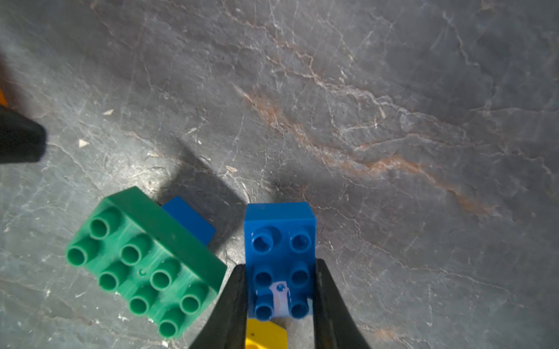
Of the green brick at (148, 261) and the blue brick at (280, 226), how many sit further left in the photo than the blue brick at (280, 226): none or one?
One

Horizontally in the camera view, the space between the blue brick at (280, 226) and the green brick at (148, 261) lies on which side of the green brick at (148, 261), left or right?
Right

